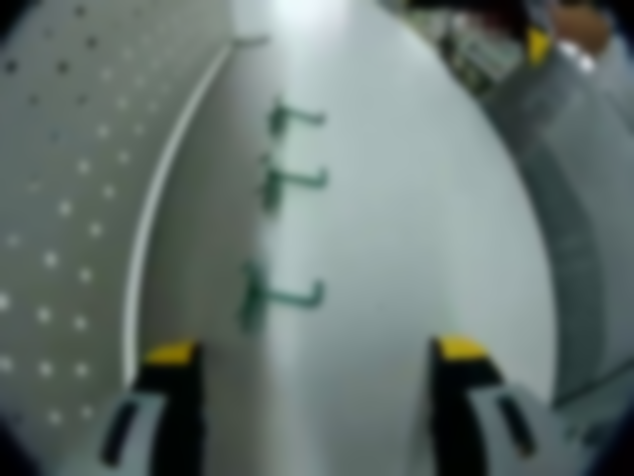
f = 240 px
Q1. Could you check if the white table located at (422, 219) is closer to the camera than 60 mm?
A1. no

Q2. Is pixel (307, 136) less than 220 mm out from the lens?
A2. yes

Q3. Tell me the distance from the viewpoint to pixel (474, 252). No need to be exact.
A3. 146 mm

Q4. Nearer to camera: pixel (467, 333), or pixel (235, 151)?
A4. pixel (467, 333)

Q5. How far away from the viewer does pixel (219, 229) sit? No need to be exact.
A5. 143 mm

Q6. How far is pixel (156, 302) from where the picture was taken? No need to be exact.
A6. 122 mm

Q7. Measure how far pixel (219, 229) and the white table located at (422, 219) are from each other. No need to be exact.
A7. 138 mm

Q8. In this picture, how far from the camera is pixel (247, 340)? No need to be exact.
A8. 119 mm

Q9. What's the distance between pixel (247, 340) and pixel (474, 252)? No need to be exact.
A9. 165 mm

